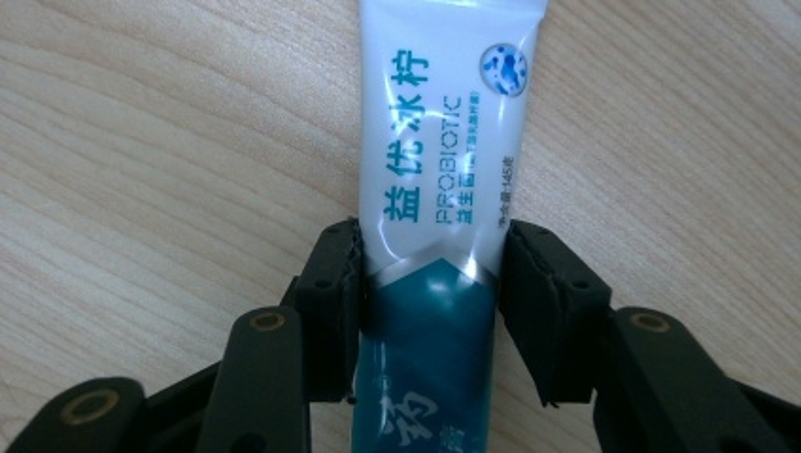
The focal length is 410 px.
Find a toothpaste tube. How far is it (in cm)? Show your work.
Position in the image: (446, 48)
Opposite edges: (360, 224), (508, 227)
Span in pixels = sqrt((508 - 360)**2 + (227 - 224)**2) = 148 px
Real span ~ 3.0 cm
Depth = focal length * real span / span in pixels = 410 * 3.0 / 148 = 8.3 cm
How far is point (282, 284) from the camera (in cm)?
11.2
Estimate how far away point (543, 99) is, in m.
0.11
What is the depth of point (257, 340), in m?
0.06
